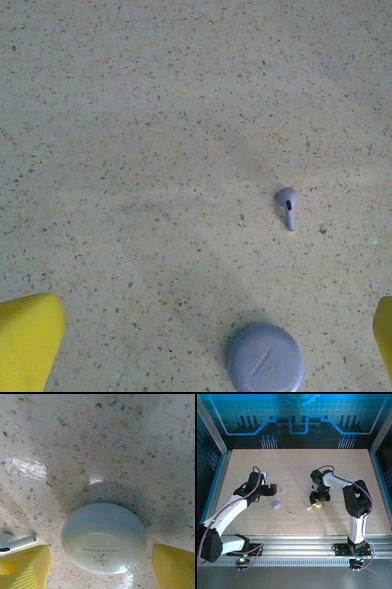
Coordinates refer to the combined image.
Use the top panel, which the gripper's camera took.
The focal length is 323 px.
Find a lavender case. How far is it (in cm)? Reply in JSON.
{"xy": [264, 369], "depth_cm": 20.2}
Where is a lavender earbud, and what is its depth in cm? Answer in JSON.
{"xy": [286, 206], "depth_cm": 24.1}
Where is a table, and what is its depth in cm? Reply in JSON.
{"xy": [113, 119], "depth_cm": 25.8}
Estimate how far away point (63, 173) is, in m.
0.243
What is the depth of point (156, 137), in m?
0.258
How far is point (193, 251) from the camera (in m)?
0.237
